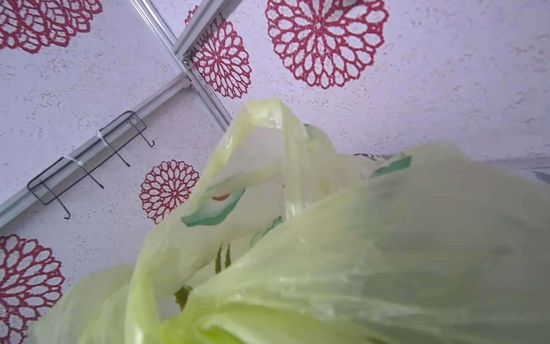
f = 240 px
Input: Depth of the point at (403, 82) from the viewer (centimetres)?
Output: 40.1 centimetres
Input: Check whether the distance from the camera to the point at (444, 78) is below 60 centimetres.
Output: yep
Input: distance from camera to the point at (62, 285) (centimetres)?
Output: 47.0 centimetres
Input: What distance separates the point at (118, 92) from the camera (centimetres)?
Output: 55.4 centimetres
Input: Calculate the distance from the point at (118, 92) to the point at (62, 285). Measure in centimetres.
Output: 41.9 centimetres
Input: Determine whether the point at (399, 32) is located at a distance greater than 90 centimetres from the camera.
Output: nope
